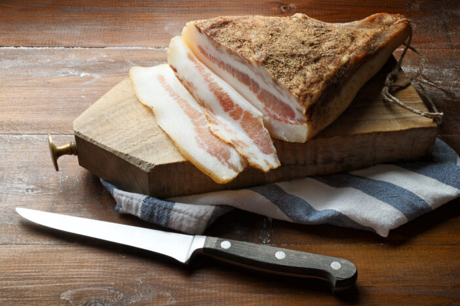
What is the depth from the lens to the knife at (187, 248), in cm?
75.0
